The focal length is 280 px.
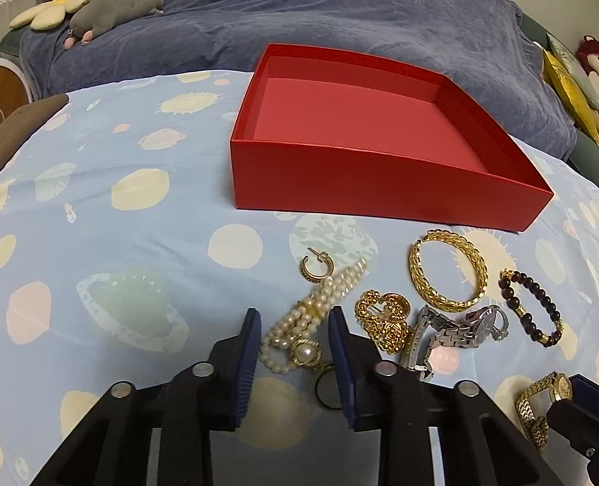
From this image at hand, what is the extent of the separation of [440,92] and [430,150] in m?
0.148

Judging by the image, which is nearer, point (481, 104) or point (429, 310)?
point (429, 310)

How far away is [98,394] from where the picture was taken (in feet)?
0.293

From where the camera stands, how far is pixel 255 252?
14.8 centimetres

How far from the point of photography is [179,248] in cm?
14.4

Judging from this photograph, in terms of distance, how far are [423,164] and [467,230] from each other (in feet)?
0.252

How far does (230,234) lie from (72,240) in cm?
11.0

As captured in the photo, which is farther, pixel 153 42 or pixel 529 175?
pixel 153 42

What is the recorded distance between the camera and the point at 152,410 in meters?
0.062

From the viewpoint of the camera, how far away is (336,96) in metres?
0.287

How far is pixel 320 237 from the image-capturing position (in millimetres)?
158

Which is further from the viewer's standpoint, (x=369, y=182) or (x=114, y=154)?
(x=114, y=154)

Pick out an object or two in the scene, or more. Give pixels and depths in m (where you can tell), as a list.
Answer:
- gold hoop earring (316, 266)
- pearl bracelet (295, 324)
- silver watch (466, 329): 0.120 m
- dark flat case (4, 145)
- dark bead bracelet (508, 293)
- blue blanket (340, 6)

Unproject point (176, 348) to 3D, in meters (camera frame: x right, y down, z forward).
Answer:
(-0.056, 0.048, 0.112)

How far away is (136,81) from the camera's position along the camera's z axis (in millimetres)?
292

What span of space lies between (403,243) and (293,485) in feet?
0.482

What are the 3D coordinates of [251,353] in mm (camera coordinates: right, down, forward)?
(-18, 41, 95)

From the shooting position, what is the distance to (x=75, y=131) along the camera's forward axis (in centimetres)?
21.3
